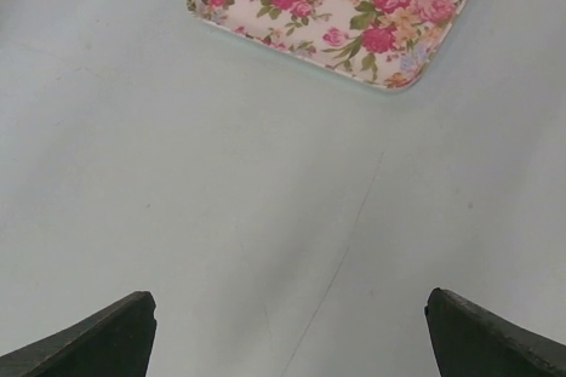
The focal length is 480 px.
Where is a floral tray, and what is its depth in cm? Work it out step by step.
Pixel: (365, 15)
Opposite edges: (205, 20), (453, 20)
Apparent size = 453 - 205 = 248 px
Physical size: about 20.1 cm
Depth = focal length * physical size / apparent size = 480 * 20.1 / 248 = 38.9 cm
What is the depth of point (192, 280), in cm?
33.8
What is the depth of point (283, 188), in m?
0.341
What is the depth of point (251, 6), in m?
0.392
